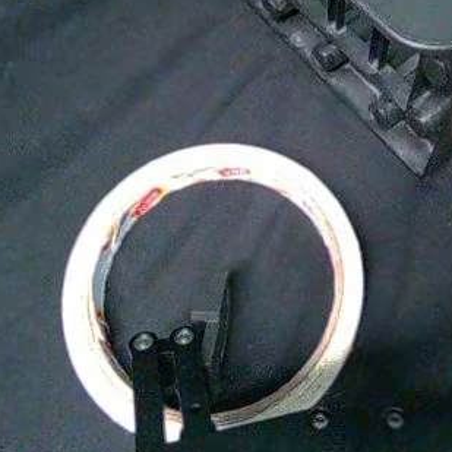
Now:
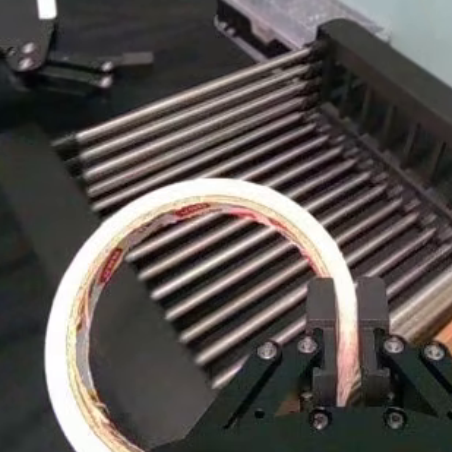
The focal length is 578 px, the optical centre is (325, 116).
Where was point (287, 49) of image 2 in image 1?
out of view
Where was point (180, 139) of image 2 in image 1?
out of view
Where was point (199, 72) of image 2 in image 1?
out of view
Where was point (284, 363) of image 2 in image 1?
on the gripper
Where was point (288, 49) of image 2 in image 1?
out of view
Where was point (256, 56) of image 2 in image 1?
out of view
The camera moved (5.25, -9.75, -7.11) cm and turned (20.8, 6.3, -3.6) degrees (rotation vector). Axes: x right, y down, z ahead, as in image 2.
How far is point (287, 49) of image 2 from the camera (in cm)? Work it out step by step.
Same point in image 1: out of view, so can't triangulate
Depth by eye ≈ 50.5 cm
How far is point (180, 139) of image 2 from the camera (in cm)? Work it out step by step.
Same point in image 1: out of view, so can't triangulate
Depth by eye ≈ 39.6 cm
